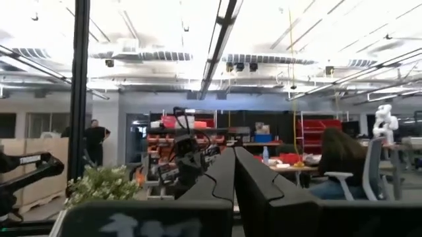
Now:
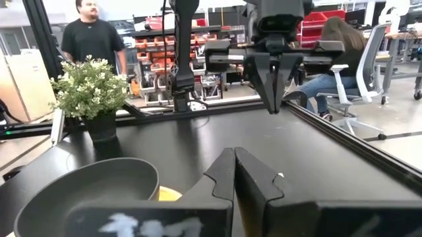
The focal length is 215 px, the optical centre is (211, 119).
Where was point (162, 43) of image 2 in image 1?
[173, 139]
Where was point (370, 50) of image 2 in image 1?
[372, 160]
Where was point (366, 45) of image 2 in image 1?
[366, 155]
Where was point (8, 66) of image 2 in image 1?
[25, 149]
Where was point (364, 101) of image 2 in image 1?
hidden
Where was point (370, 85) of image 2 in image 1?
[380, 196]
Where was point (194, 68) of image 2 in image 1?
[201, 164]
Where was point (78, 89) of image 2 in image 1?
[93, 193]
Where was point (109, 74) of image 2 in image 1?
[125, 179]
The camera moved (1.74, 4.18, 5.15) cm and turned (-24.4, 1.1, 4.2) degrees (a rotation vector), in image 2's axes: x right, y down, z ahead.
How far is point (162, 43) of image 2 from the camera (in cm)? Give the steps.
Same point in image 1: (173, 139)
Lens distortion: small
Without the rotation = (173, 139) rotated by (24.4, -1.1, -4.2) degrees = (165, 48)
Shift in y = 48 − 43 = 5 px, too small to triangulate
Depth by eye ≈ 205.7 cm
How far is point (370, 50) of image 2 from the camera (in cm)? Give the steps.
Same point in image 1: (372, 160)
Lens distortion: small
Without the rotation = (372, 160) rotated by (24.4, -1.1, -4.2) degrees = (368, 55)
Shift in y = 55 − 50 = 5 px, too small to triangulate
Depth by eye ≈ 171.5 cm
